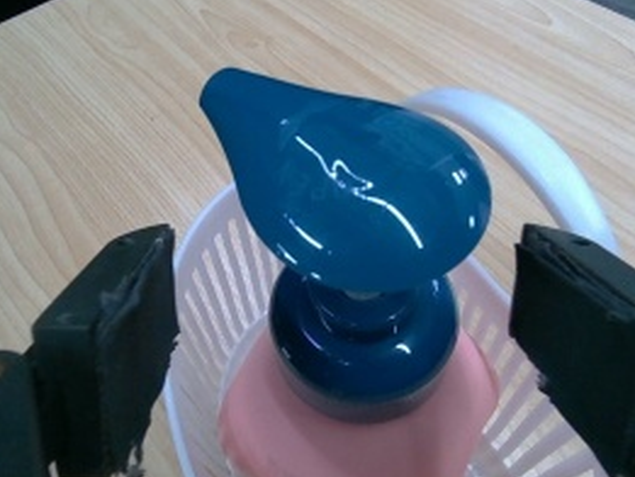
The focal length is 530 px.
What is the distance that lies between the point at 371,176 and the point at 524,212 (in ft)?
0.781

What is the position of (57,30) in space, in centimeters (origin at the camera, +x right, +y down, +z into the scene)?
(-19.8, -15.8, 38.9)

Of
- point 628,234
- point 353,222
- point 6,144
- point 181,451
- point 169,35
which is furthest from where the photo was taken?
point 169,35

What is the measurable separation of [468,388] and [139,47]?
33.8 centimetres

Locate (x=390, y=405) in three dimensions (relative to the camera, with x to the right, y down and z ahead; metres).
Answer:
(0.012, 0.028, 0.089)

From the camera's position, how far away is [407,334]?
0.087m

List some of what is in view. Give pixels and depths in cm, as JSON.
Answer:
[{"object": "small white slatted basket", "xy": [203, 290], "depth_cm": 16.7}, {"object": "pink pump bottle", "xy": [356, 436], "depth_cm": 11.6}]

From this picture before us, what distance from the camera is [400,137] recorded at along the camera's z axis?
64 mm

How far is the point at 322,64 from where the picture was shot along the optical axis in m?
0.350

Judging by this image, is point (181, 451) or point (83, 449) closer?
point (83, 449)

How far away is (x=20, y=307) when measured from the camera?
0.257 m

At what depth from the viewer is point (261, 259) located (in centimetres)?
19.2

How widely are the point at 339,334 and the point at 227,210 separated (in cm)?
9.3

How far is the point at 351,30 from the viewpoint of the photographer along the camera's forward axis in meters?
0.368

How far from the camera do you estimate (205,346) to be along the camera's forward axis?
0.168 metres

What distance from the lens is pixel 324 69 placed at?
0.347 meters

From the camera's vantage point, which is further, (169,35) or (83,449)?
(169,35)
